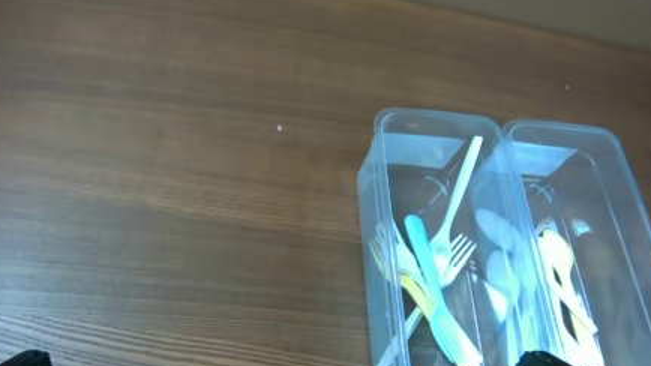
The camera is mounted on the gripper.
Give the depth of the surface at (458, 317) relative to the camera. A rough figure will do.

About 50 centimetres.

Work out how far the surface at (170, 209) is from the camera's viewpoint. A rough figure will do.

The surface at (170, 209) sits about 48 centimetres away.

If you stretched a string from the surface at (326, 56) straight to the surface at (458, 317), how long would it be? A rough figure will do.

The distance is about 35 centimetres.

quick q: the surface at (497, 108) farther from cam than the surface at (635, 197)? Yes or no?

yes

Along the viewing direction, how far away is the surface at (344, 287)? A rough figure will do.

It's roughly 49 centimetres from the lens.

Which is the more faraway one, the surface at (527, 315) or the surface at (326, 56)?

My answer is the surface at (326, 56).

